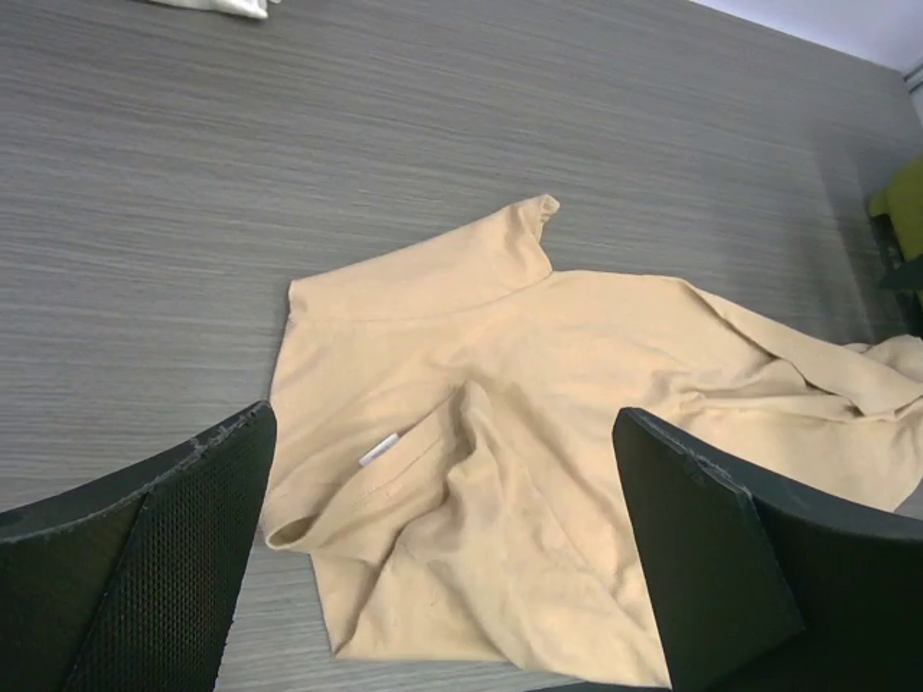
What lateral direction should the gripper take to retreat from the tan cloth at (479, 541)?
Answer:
left
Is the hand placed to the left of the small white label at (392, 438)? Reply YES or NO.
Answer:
NO
